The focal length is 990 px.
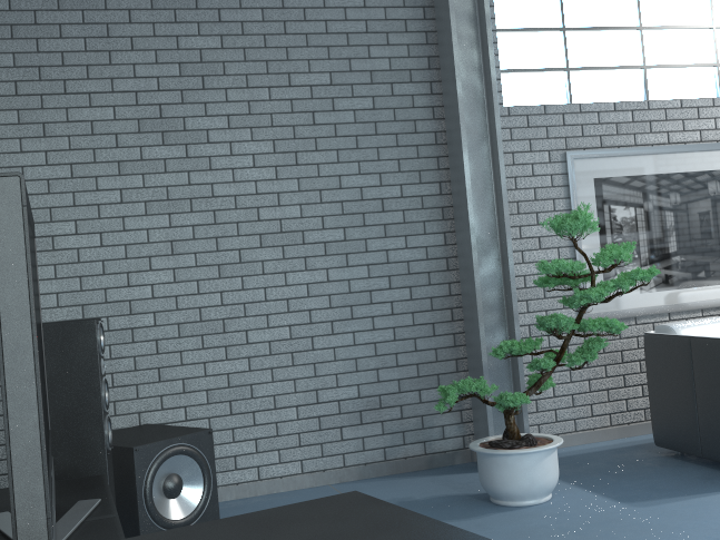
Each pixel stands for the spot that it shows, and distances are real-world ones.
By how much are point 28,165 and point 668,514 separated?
342 centimetres

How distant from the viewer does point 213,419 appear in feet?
17.0

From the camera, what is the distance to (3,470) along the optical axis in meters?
4.87

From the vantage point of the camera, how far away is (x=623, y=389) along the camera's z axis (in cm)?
592

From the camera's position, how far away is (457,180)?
5.41 meters

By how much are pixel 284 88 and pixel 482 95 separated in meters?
1.10

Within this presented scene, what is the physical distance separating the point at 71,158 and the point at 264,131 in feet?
3.32

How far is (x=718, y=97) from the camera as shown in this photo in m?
6.35

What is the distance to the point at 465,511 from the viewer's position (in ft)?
15.0

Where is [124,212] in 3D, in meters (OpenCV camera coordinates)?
(-1.21, -0.30, 5.06)

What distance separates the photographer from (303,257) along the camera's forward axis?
210 inches

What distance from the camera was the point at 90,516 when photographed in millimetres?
2960

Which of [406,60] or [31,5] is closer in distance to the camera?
[31,5]

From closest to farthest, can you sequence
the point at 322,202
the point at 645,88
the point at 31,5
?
1. the point at 31,5
2. the point at 322,202
3. the point at 645,88

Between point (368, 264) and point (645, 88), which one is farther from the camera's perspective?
point (645, 88)

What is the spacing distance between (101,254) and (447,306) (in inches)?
75.7

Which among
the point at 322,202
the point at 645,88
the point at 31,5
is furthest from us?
the point at 645,88

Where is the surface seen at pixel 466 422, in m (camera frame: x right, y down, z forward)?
(0.60, 0.86, 5.61)

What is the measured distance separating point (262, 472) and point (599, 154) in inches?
106

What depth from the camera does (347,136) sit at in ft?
17.8

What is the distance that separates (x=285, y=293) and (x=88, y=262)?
104cm

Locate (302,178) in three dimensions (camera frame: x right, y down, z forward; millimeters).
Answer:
(-315, -497, 5351)
